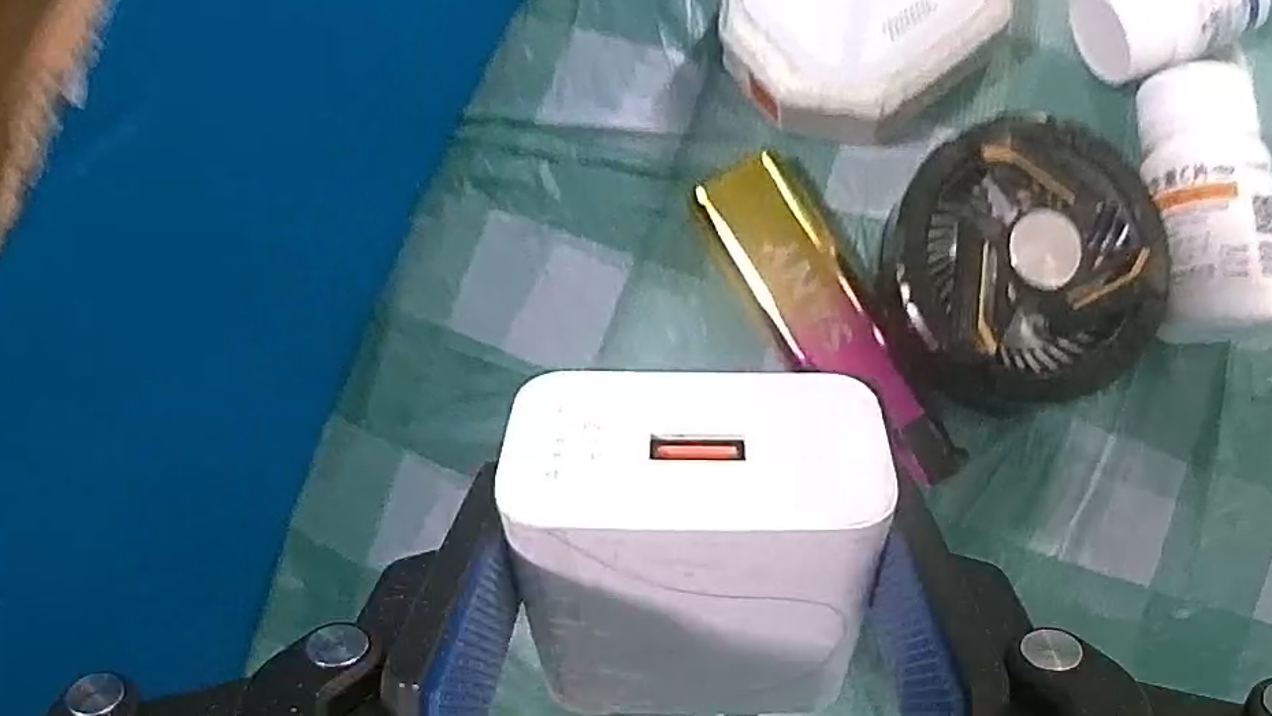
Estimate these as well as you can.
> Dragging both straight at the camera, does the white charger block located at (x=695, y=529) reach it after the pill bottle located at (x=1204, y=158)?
no
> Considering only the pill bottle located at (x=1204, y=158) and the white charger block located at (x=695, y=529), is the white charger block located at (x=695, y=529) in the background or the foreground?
the foreground
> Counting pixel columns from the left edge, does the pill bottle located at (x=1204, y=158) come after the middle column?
yes
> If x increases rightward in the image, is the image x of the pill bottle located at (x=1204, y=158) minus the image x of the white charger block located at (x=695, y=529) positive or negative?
positive
